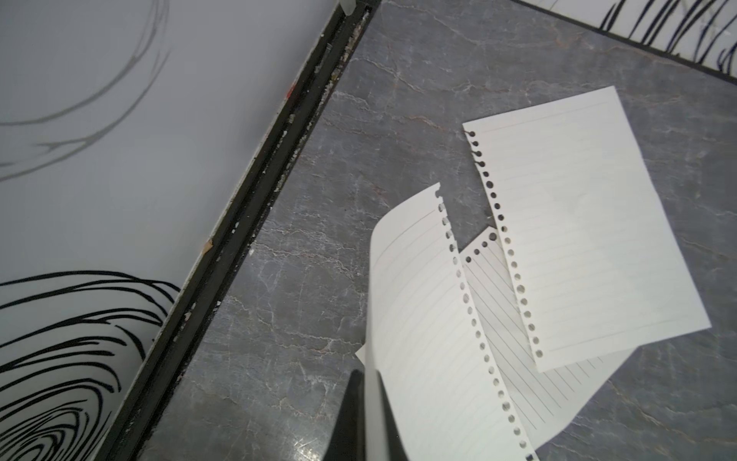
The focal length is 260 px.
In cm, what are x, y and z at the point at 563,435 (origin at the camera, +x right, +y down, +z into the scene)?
(15.1, 14.5, 19.7)

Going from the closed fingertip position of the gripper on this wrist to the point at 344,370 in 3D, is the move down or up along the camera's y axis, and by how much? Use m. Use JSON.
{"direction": "down", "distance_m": 0.055}

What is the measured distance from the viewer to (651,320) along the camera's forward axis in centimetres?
20.6

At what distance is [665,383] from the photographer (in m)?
0.199

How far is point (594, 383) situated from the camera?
20.1cm

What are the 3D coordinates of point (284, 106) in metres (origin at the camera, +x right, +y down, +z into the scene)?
(-0.096, -0.139, 0.304)

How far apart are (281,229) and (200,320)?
110 millimetres

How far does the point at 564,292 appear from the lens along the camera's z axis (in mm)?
211

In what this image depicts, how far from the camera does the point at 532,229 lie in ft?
0.722

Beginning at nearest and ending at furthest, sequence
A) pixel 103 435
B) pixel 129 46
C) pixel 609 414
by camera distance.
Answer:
pixel 129 46 → pixel 609 414 → pixel 103 435

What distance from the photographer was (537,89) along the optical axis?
0.244 meters

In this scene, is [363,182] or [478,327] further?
[363,182]

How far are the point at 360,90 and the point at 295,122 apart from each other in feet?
0.273

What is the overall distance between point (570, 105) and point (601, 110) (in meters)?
0.027

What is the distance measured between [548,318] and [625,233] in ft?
0.317

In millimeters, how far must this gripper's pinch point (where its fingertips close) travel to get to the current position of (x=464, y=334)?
144

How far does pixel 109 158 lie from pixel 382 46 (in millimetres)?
243

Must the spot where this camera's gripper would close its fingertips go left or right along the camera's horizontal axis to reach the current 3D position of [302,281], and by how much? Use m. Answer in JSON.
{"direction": "left", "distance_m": 0.056}

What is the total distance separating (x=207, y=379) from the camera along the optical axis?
0.216 metres

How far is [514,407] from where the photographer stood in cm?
20.0

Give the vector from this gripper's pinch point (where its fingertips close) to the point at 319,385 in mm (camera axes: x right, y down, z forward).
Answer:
(-38, 66, 116)

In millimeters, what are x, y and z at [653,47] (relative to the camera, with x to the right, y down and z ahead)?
(294, -178, 264)

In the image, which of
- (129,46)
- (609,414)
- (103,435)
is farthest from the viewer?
(103,435)

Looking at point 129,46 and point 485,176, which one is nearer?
point 129,46

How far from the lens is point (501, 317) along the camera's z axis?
21.1 cm

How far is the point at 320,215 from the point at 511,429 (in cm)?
22.2

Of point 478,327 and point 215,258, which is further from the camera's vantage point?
point 215,258
